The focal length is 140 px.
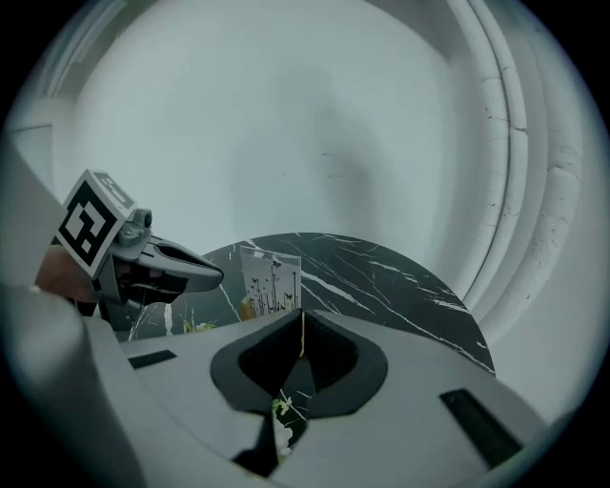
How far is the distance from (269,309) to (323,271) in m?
0.188

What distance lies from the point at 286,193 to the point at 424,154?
562mm

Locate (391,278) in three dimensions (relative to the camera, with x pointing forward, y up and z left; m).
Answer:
(0.287, -0.081, -0.190)

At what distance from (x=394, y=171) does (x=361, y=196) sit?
0.523 ft

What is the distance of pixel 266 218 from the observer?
0.562m

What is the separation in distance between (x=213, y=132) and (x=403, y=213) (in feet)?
2.660

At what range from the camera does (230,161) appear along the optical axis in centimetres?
46.6

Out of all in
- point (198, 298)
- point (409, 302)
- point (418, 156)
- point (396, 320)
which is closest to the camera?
point (396, 320)

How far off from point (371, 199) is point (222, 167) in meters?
0.584

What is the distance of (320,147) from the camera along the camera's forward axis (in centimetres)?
43.9

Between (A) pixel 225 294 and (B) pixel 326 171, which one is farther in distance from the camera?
(B) pixel 326 171

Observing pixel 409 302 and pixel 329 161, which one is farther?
pixel 329 161

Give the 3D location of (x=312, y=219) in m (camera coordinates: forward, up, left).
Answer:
(0.553, 0.088, -0.026)

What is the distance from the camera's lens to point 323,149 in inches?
17.38

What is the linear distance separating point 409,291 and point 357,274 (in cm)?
11.7

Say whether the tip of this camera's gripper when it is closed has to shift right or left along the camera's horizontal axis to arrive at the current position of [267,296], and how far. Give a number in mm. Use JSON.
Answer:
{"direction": "left", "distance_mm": 42}

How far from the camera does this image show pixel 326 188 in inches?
19.65

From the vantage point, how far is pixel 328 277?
1.043ft

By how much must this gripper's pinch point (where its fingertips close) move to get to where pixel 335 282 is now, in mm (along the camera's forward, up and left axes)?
(194, -34, -73)

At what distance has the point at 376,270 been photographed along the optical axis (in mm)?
321

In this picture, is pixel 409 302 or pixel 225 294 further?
pixel 225 294

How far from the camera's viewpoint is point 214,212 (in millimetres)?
555

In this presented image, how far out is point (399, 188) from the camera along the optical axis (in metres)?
0.477

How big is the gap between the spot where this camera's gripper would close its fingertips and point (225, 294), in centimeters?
26.2

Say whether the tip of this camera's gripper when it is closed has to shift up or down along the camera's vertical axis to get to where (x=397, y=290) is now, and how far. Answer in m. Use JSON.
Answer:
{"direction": "down", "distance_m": 0.044}

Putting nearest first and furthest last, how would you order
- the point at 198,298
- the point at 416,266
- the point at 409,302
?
1. the point at 409,302
2. the point at 198,298
3. the point at 416,266

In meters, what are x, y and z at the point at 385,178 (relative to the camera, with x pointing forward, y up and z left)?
(0.468, 0.236, -0.296)
